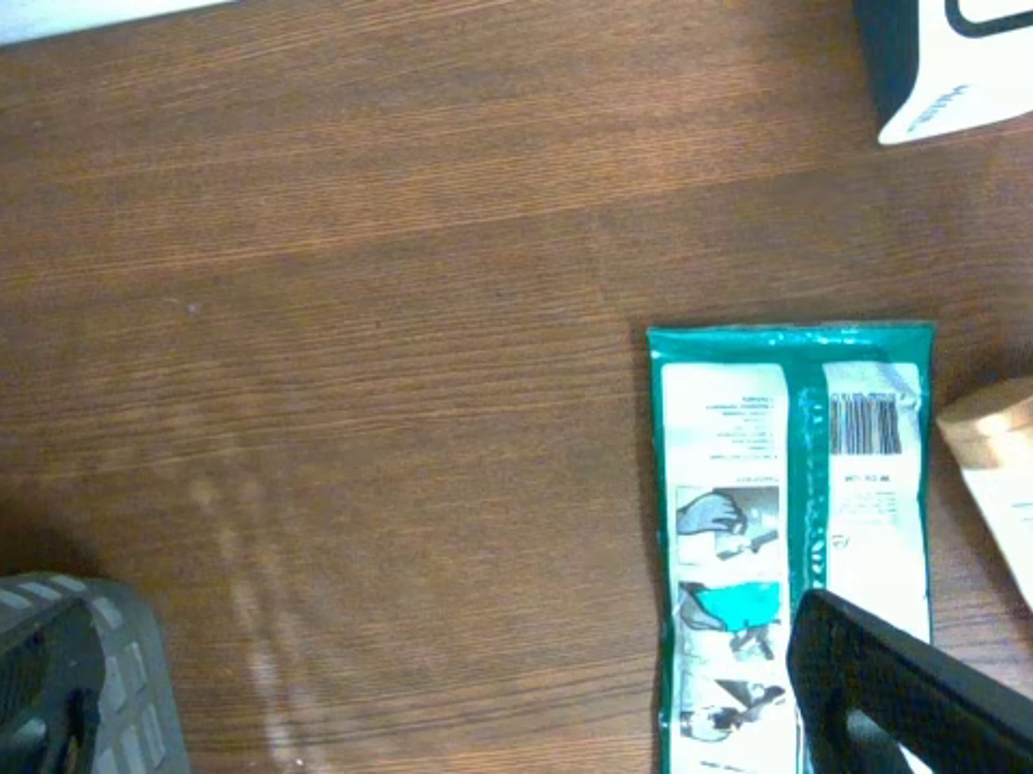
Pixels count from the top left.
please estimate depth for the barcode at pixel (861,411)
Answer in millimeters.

About 347 millimeters.

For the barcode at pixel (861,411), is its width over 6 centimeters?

No.

